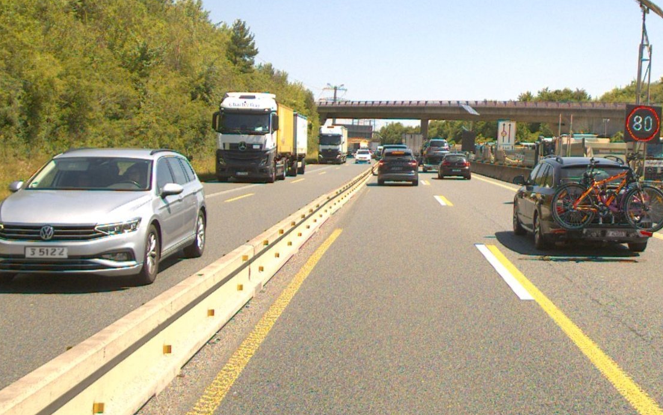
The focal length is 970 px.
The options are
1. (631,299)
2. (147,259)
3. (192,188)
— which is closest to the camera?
(631,299)

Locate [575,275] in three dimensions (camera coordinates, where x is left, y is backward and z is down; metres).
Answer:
(-3.00, -11.82, 0.81)

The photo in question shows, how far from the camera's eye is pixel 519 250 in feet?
49.2

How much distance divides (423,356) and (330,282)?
4.03 metres

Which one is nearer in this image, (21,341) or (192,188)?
(21,341)

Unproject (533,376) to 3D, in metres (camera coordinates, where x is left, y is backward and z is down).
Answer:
(-1.37, -6.57, 1.09)

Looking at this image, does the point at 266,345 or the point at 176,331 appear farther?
the point at 266,345

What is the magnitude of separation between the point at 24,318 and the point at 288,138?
42.0 meters

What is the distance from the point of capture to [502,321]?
8796mm

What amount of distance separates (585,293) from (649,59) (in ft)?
68.4

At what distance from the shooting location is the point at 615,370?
666 cm

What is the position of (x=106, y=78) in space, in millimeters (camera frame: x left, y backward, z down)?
(8903, -39441, -4928)

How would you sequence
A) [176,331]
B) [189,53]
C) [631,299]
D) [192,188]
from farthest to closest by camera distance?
[189,53] > [192,188] > [631,299] > [176,331]

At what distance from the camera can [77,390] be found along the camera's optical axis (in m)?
4.70

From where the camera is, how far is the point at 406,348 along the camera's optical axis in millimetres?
7573

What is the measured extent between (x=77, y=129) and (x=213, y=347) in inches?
1260

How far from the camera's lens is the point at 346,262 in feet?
44.9

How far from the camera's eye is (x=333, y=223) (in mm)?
20472

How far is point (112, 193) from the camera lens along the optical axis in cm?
1230

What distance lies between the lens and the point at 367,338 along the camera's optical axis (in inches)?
315

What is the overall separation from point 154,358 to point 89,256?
18.6 ft

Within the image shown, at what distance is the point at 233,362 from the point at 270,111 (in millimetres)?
38123

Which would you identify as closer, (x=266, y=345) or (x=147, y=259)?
(x=266, y=345)
